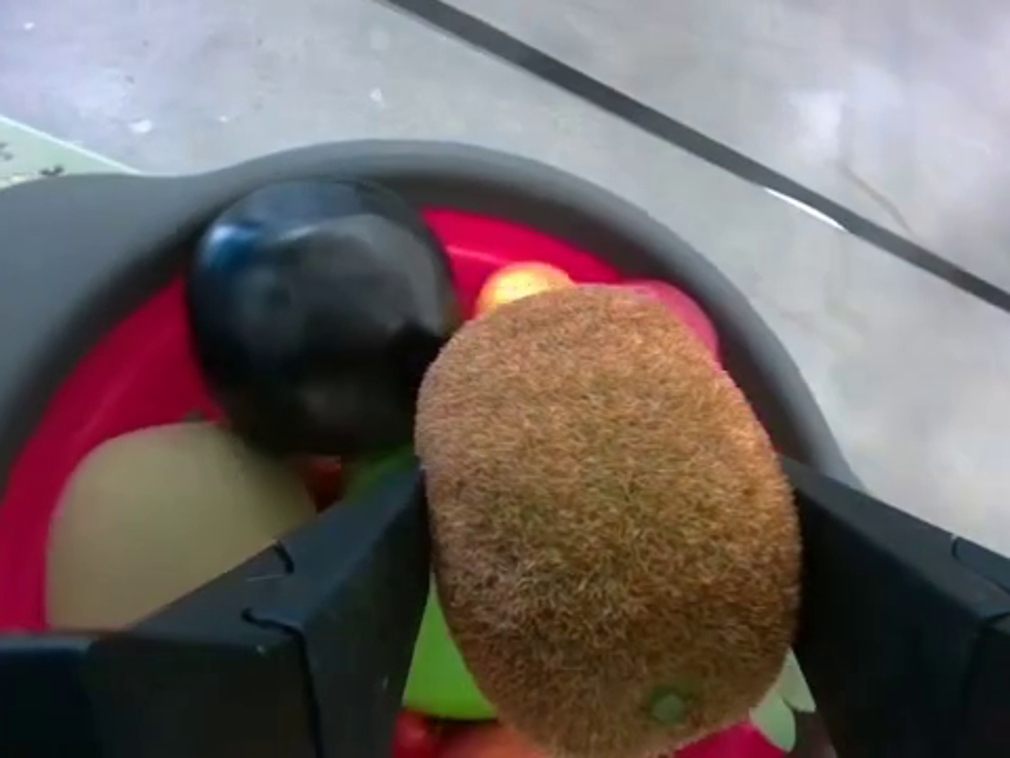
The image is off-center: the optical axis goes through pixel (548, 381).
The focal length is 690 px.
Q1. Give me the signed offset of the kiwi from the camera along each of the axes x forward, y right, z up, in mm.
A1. (84, 8, -18)

